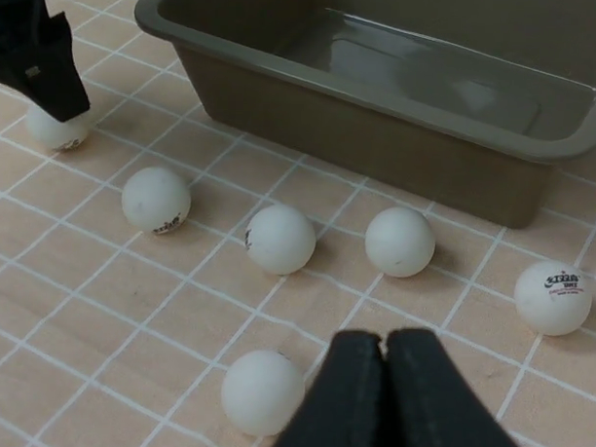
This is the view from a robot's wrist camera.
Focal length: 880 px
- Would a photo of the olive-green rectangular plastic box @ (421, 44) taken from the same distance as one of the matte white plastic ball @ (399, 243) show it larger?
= yes
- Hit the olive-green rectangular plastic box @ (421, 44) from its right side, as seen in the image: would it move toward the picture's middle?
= yes
